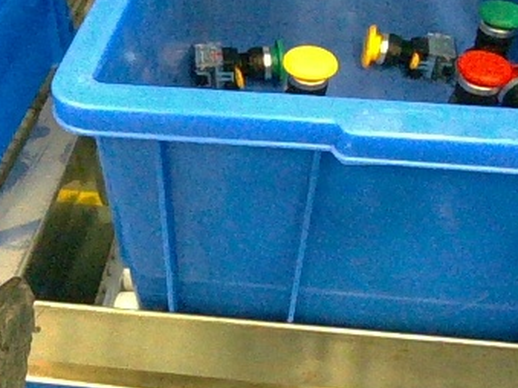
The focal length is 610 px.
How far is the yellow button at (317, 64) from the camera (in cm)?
48.6
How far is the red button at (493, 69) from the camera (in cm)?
47.2
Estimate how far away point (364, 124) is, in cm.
22.5
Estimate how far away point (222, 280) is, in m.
0.319
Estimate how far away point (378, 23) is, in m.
0.618
